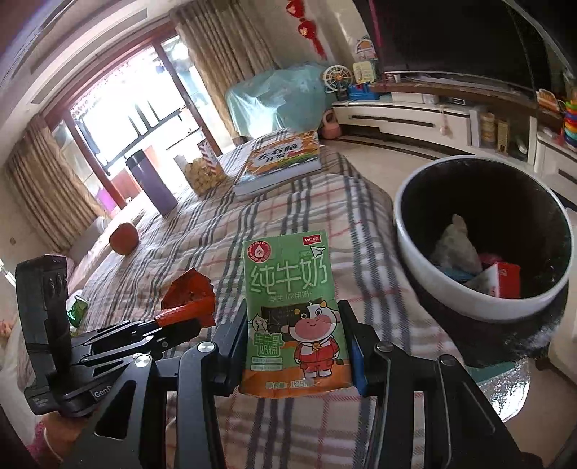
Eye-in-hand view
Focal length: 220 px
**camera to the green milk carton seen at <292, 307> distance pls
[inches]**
about 3.8 in

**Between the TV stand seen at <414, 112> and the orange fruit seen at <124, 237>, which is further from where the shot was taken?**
the TV stand

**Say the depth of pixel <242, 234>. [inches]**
about 11.6 in

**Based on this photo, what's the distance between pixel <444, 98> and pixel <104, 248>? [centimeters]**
about 245.0 cm

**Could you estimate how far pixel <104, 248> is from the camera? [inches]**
about 45.9 in

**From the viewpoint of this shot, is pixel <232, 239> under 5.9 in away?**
no

